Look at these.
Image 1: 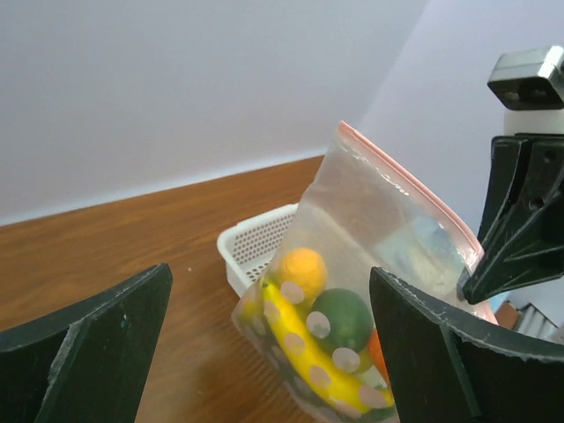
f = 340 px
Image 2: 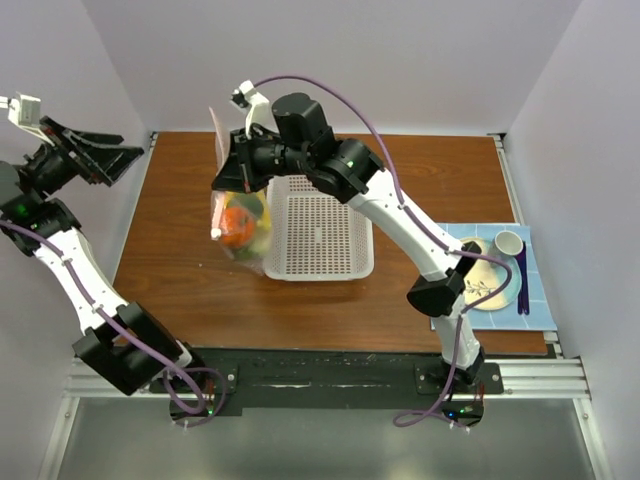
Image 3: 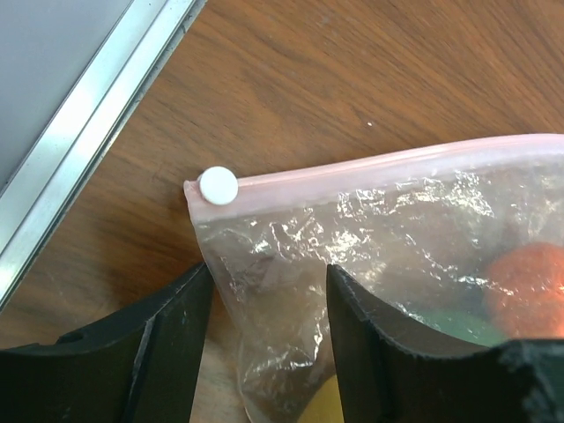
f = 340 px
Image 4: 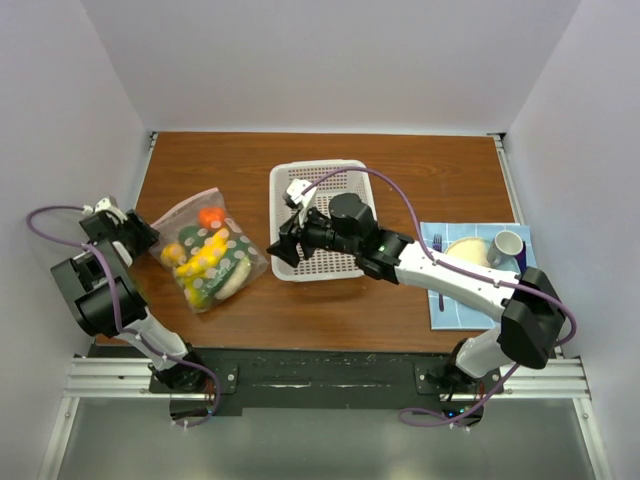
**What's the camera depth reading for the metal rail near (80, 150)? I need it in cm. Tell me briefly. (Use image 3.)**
About 13.7 centimeters from the camera.

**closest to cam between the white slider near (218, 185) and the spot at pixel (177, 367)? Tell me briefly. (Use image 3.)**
The spot at pixel (177, 367) is closest.

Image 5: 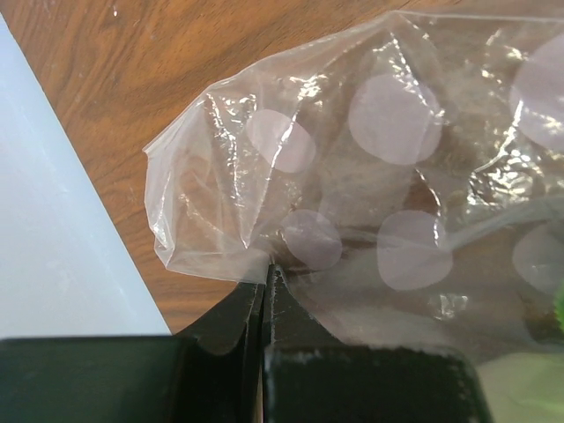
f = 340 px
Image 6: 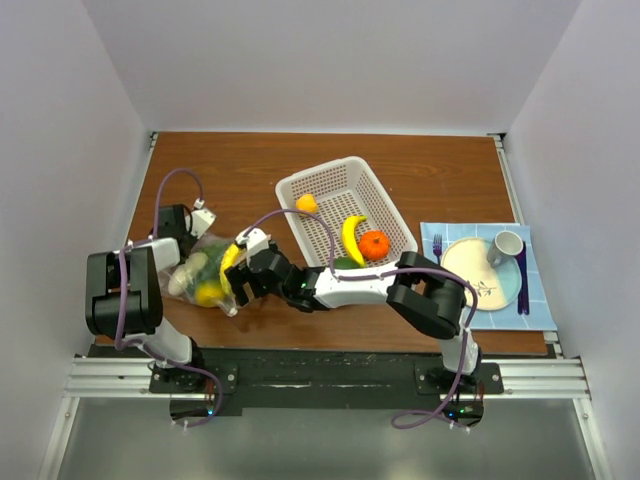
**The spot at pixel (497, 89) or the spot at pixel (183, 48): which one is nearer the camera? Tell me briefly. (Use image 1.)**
The spot at pixel (497, 89) is nearer.

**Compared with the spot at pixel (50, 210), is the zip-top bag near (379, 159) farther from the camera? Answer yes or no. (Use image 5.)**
No.

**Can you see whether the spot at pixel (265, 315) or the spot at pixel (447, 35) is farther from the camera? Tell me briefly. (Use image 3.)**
The spot at pixel (447, 35) is the farther one.

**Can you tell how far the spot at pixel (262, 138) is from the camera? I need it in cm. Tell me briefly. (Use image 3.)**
Close to 16.6 centimeters.

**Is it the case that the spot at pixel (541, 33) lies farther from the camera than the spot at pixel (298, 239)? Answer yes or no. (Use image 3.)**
Yes.

